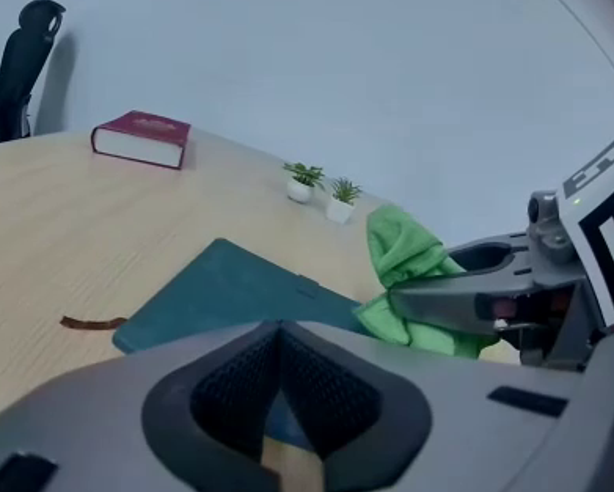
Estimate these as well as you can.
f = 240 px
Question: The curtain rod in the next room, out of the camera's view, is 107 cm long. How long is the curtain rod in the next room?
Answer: The curtain rod in the next room is 107 cm long.

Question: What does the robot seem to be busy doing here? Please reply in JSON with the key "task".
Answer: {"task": "handling a cloth at a table, perhaps to wipe or tidy it"}

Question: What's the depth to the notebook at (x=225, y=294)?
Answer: 191 millimeters

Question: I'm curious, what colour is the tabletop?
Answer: Light wood, pale beige

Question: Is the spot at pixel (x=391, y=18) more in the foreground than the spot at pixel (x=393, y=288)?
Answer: no

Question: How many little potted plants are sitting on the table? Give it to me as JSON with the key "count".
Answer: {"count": 2}

